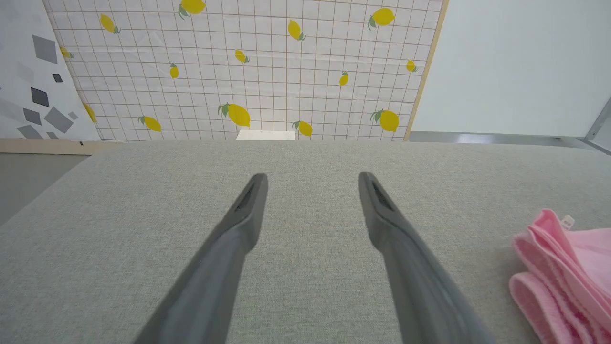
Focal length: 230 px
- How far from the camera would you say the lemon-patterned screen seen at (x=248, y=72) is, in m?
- about 0.801 m
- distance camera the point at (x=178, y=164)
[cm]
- about 33.3 cm
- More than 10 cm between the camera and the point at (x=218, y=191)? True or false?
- true
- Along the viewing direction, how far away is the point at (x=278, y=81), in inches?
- about 32.4 in
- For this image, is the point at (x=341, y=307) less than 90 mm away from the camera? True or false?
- false
